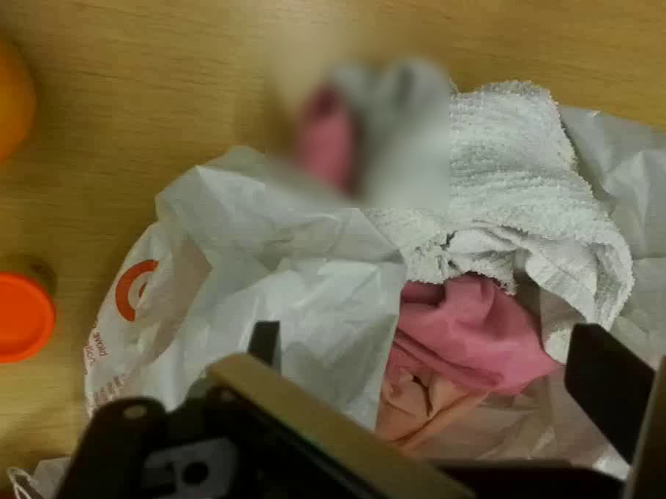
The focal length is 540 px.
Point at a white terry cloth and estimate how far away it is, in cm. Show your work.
Position in the image: (525, 224)
Edge pixels: (426, 282), (582, 179)
Apparent span = √((582 − 426)² + (282 − 179)²) = 187 px
Physical span ≈ 9.2 cm
Depth = focal length × physical span / apparent span = 540 × 9.2 / 187 = 26.6 cm
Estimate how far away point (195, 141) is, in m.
0.326
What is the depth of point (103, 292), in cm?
34.2
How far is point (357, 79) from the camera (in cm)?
33.2
